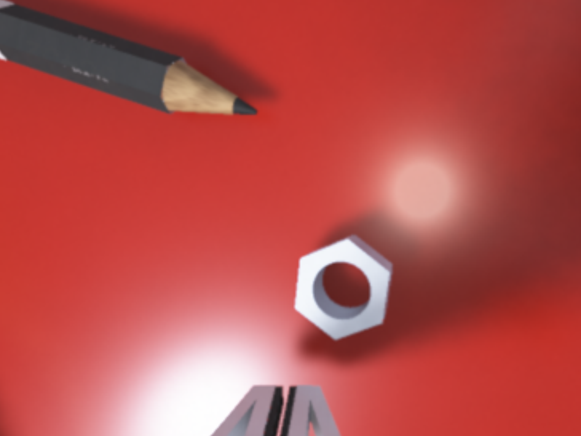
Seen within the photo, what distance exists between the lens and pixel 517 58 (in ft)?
0.270

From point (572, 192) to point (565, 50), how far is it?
2.4 centimetres

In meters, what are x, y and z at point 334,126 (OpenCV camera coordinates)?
(0.008, -0.017, 0.092)

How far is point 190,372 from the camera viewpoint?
0.104 metres

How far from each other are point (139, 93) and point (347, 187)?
40 mm

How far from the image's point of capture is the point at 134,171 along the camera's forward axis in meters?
0.104

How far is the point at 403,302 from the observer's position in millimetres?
91

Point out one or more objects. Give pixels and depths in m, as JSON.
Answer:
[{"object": "pencil", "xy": [31, 39], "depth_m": 0.097}, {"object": "nut", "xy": [337, 313], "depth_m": 0.089}]

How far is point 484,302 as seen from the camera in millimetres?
86

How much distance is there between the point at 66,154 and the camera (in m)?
0.108

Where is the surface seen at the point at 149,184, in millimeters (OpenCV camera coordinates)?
(-28, -6, 103)

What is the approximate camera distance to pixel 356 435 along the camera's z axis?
9.5 centimetres

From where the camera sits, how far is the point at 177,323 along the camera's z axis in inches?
4.11
